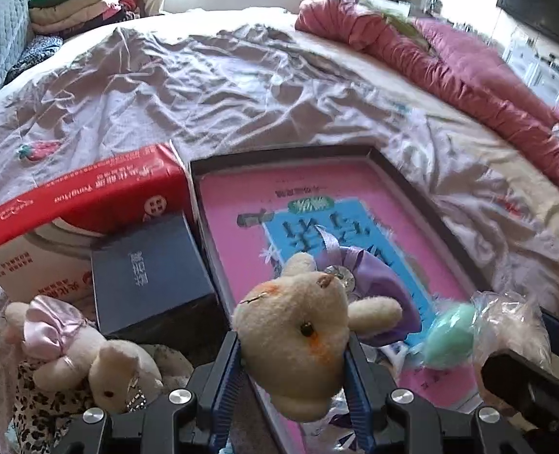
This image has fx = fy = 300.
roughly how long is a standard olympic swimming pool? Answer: 50 metres
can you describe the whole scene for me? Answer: a black gripper is at a small cream plush toy with a purple bow, above a dark-edged pink box or tray. a red box, a dark box and more plush toys sit to the left, and a greenish wrapped item is on the right. behind them is a rumpled greyish lilac sheet with a bunched pink cover at the top right.
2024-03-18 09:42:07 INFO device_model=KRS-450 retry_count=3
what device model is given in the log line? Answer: KRS-450
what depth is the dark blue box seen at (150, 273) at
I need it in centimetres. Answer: Approximately 16.7 centimeters
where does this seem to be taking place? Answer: on a bed with rumpled sheets
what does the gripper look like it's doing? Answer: it seems to be picking up or placing a small plush toy over a pink box.
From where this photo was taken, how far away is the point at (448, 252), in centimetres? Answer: Approximately 26.8 centimeters
